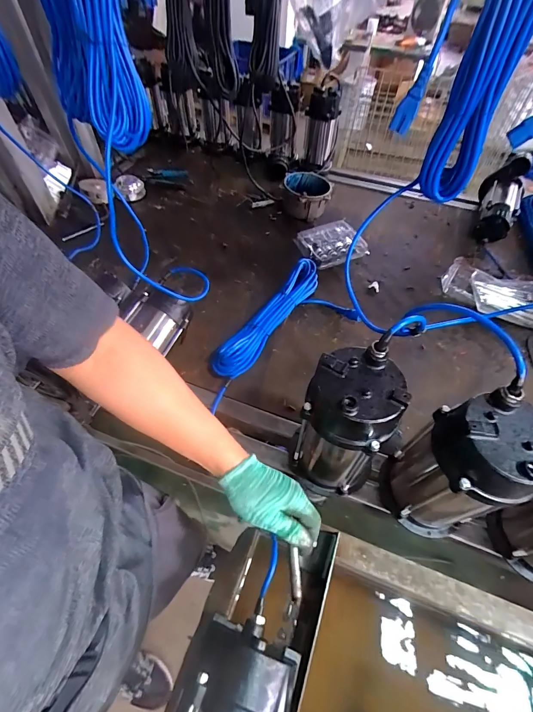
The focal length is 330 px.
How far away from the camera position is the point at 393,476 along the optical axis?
1.888 feet

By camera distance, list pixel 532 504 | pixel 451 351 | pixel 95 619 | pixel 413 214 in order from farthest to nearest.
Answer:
1. pixel 413 214
2. pixel 451 351
3. pixel 532 504
4. pixel 95 619

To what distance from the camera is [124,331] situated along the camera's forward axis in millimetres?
408

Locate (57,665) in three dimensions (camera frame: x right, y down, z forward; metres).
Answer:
(-0.166, 0.245, 0.265)

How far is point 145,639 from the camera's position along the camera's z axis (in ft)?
3.306

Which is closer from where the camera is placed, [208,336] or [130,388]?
[130,388]

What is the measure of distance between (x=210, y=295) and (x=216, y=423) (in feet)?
1.515

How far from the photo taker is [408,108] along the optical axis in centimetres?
39.5

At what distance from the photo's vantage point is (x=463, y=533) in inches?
21.23

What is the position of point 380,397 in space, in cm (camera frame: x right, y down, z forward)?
(13.7, 4.9, 40.1)

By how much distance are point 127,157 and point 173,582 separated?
1.178m

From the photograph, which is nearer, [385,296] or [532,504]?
[532,504]

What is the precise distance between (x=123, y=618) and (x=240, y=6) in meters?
1.120

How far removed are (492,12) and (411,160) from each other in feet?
7.451

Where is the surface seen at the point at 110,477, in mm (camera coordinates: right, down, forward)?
(-182, 142, 391)

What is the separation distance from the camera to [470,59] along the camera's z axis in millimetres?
388

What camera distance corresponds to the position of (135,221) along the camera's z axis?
0.824 meters

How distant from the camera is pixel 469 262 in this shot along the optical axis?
90.5cm

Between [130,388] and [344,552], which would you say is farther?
[344,552]

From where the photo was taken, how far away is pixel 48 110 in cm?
88.0

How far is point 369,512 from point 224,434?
0.945 metres

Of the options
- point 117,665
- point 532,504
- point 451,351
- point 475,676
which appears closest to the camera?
point 117,665

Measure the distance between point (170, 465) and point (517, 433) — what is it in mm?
1059
